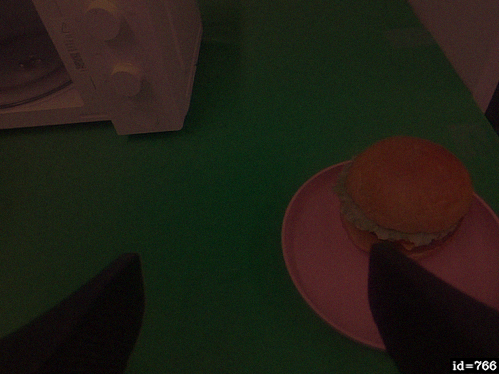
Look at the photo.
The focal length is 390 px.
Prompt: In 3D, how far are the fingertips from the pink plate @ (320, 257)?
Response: About 29.1 centimeters

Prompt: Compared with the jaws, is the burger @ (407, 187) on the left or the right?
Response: Right

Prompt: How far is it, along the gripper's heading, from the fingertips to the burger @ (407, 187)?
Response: About 20.2 centimeters

